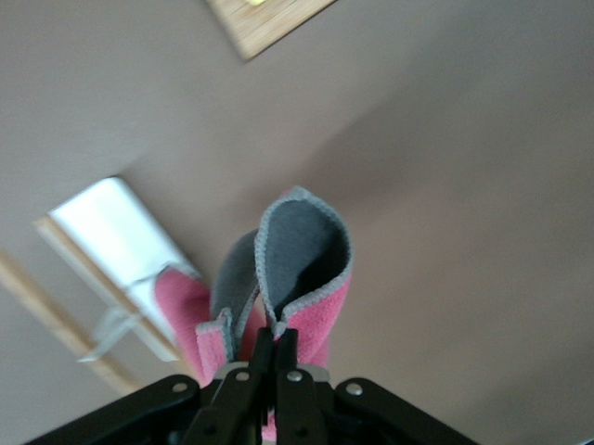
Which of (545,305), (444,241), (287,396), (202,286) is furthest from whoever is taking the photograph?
(545,305)

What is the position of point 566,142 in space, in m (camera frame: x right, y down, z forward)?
(0.324, -0.102, 0.433)

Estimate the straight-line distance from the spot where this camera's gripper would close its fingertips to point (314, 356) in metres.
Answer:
0.022

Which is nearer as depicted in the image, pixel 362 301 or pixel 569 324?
pixel 362 301

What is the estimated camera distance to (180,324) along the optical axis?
25.1cm

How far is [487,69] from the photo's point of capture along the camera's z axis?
1.289 ft

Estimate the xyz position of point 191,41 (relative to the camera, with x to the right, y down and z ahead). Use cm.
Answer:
(-10.7, -18.3, 35.3)

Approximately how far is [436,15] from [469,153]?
0.156 m

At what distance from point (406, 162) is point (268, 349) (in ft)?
1.109

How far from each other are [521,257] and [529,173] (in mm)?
118

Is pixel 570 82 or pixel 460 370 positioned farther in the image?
pixel 460 370

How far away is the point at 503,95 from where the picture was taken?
404mm

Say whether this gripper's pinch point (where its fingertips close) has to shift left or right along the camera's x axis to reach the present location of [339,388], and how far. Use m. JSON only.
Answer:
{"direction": "right", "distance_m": 0.023}

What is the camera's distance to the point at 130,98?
0.366 meters

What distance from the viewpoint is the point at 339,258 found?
212 mm

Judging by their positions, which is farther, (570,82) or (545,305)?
(545,305)

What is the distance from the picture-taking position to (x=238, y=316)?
0.615 ft

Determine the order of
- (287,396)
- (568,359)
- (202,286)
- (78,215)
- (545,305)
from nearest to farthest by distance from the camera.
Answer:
1. (287,396)
2. (202,286)
3. (78,215)
4. (545,305)
5. (568,359)

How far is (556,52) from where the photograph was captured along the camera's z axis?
1.290ft

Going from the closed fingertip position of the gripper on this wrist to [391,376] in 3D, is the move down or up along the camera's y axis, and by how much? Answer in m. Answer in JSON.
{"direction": "down", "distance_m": 0.167}

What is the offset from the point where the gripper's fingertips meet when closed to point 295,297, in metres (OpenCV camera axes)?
(0.008, -0.023, 0.033)

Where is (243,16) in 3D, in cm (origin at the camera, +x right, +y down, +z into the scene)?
(-5.4, -20.0, 33.9)

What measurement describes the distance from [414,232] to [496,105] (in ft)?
0.568

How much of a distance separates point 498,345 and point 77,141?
24.59 inches

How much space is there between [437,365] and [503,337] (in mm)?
107

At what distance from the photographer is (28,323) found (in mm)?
448

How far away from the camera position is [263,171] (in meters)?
0.409
